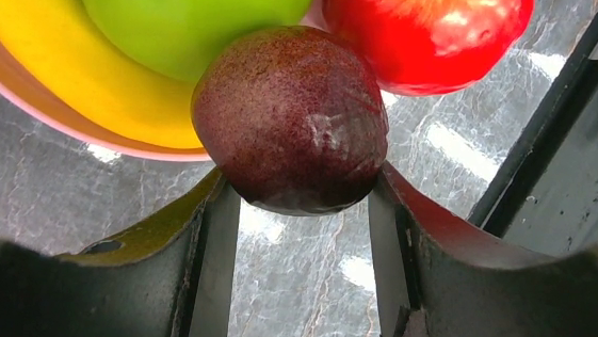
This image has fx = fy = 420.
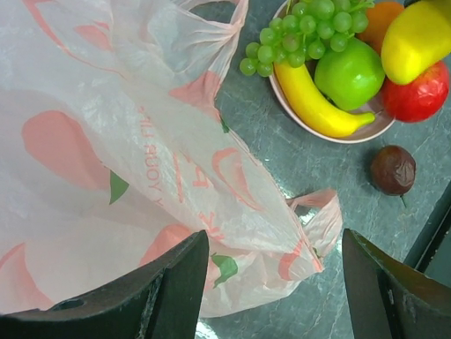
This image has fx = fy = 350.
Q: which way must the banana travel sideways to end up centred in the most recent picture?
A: left
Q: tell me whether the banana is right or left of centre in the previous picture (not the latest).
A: left
